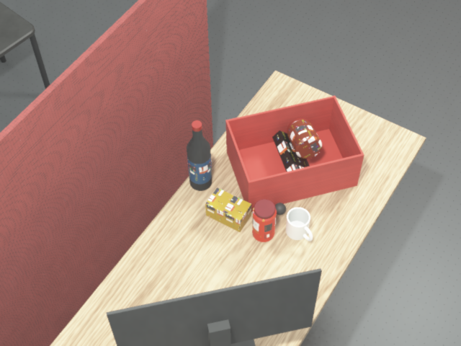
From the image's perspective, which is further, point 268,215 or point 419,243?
point 419,243

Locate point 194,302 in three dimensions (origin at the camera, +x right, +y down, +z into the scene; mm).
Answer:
(-85, 310, 1778)

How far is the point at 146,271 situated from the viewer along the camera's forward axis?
7.523 feet

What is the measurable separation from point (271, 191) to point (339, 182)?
0.787 ft

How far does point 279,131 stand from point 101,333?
87.8 cm

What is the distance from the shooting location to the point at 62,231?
8.419 ft

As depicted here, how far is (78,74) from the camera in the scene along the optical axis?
222.7 centimetres

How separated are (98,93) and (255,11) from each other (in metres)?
1.956

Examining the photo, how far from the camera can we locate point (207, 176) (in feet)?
7.918

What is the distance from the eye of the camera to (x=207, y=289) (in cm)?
225.5

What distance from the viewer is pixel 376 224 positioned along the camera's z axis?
3.311 metres

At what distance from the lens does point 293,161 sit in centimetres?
242.5

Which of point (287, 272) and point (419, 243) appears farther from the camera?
point (419, 243)

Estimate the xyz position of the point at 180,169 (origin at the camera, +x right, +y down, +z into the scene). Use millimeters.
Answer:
(-218, -17, 3227)

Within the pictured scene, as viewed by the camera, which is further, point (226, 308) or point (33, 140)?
point (33, 140)

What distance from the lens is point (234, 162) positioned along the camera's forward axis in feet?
8.041

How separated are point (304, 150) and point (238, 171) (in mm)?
227
